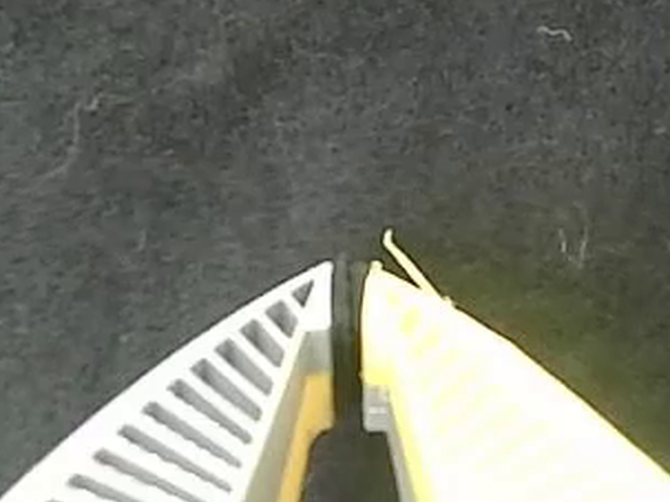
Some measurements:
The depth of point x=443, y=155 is 5.4 inches.
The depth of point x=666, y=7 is 5.3 inches.
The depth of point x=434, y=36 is 5.4 inches.
